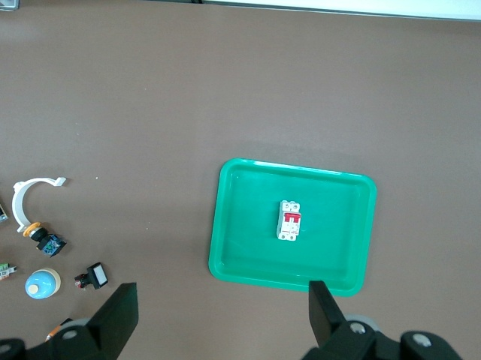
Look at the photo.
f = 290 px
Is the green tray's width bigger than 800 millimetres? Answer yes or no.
No.

